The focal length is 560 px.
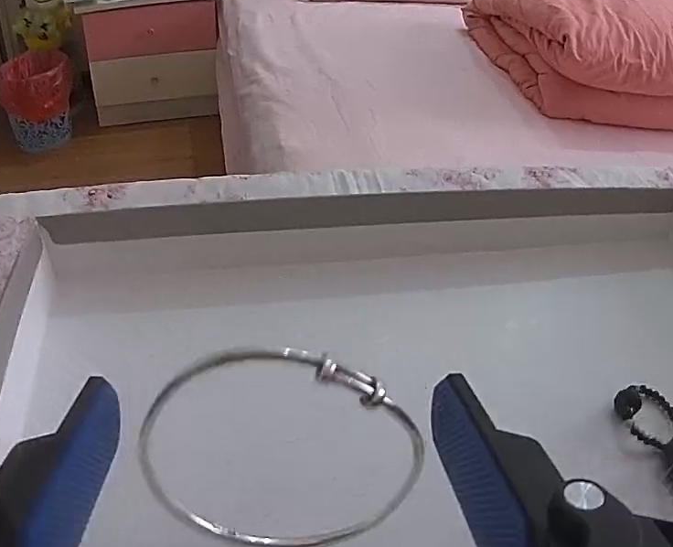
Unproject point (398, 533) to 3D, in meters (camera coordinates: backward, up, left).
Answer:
(-0.159, -0.080, -0.020)

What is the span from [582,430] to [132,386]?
16.6 centimetres

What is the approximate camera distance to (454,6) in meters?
1.576

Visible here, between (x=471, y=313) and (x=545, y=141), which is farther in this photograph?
(x=545, y=141)

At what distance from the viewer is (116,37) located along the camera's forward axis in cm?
156.7

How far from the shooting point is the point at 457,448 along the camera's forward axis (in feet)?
0.340

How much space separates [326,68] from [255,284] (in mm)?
1027

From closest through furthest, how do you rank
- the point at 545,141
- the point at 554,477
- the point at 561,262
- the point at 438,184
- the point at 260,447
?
1. the point at 554,477
2. the point at 260,447
3. the point at 561,262
4. the point at 438,184
5. the point at 545,141

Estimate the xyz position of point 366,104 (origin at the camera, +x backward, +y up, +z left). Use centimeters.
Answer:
(-104.2, 32.1, -6.0)

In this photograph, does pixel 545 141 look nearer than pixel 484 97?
Yes

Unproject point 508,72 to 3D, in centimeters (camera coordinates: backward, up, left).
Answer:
(-121.0, 45.9, -41.0)

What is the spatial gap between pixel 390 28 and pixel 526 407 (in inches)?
53.00

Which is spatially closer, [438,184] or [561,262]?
[561,262]

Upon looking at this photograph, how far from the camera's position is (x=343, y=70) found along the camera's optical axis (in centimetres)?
115.0

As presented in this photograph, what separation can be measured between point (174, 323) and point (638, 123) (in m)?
1.158

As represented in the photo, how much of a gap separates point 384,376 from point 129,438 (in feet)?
0.305

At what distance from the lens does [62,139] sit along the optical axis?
1.666 metres

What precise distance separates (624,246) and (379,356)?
15.0 cm

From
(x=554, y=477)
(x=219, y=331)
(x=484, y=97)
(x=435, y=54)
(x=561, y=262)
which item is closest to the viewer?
(x=554, y=477)

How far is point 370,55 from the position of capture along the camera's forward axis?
1.215 meters

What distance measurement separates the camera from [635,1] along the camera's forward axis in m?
1.031

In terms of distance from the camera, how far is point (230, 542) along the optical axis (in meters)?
0.153

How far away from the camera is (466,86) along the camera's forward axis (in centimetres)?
113.9
